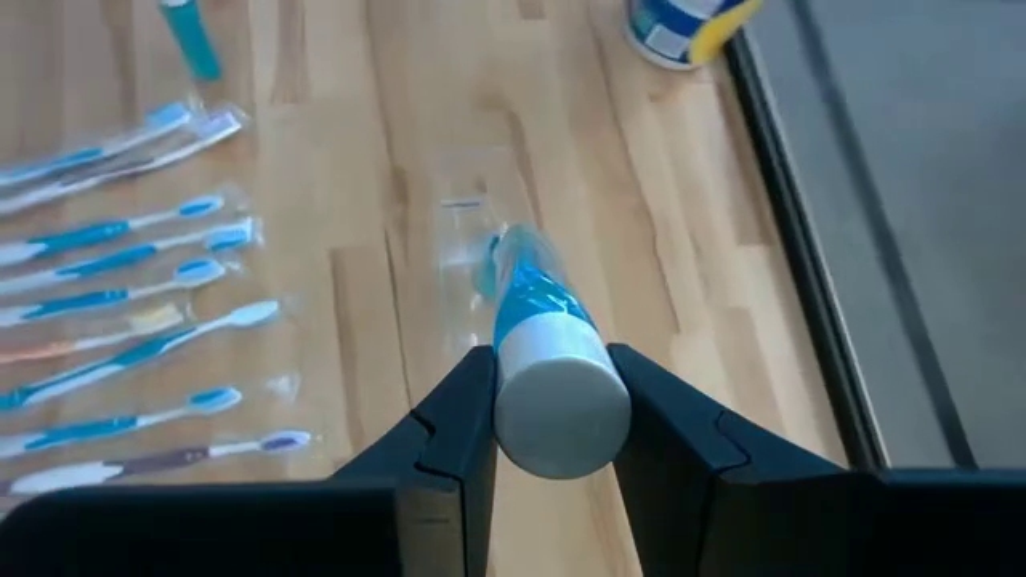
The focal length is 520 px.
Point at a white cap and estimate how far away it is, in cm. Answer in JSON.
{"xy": [565, 399], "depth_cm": 8.3}
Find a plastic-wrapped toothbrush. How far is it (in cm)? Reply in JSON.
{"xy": [233, 234], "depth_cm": 38.1}
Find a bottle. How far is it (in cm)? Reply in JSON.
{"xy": [678, 31], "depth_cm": 44.8}
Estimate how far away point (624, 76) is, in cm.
48.9
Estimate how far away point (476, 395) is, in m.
0.080
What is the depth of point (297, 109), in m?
0.417
